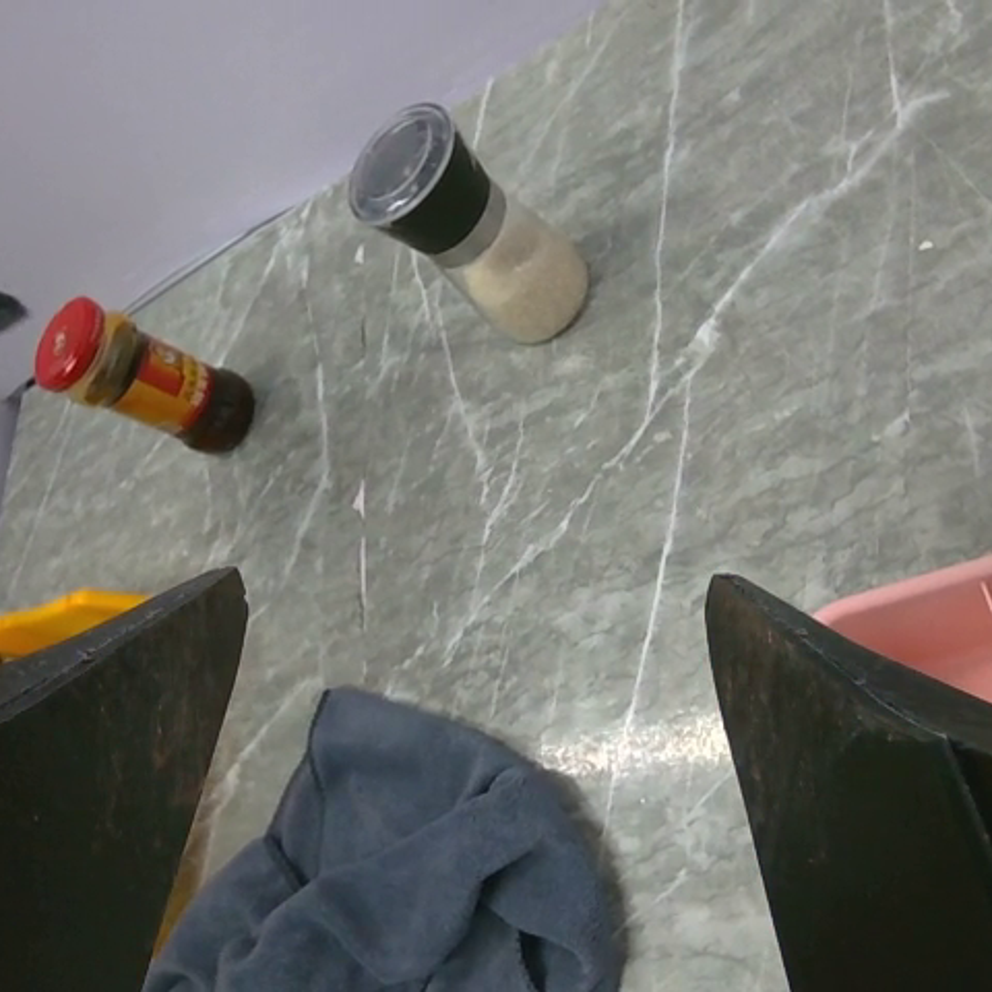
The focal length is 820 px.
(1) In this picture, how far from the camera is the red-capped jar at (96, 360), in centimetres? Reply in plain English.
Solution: 51 cm.
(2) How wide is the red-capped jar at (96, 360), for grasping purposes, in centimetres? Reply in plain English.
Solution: Close to 5 cm.
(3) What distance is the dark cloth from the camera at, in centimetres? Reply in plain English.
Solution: Looks like 37 cm.
